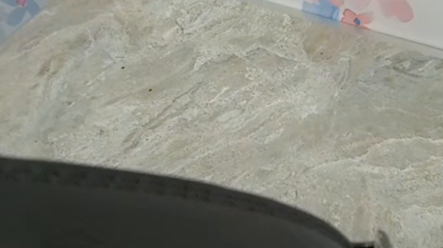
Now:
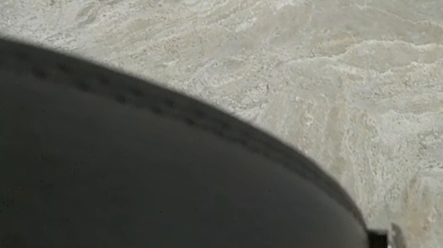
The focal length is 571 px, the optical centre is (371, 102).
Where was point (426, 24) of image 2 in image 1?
[442, 119]
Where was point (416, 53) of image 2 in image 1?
[434, 148]
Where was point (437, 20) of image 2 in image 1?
out of view
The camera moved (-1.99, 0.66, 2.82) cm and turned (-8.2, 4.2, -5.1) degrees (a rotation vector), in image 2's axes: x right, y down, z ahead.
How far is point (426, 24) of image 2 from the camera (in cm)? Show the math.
Match in image 1: (442, 119)
Lens distortion: small, but non-square pixels can throw off triangulation
Depth ≈ 50.1 cm
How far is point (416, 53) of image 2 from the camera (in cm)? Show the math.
Match in image 1: (434, 148)
Lens distortion: small
With the camera's turn undone = (434, 148) rotated by (8.2, -4.2, 5.1) degrees = (391, 70)
Shift in x = 391 - 416 = -25 px
Pixels from centre = 391 - 371 = 20 px
Depth = (focal length × move right - pixels from centre × move ahead) / shift = (571 × (-1.99) - 20 × 2.82) / (-25) = (-1136.29 - 56.4) / (-25) = -1192.69 / (-25) = 47.7 cm
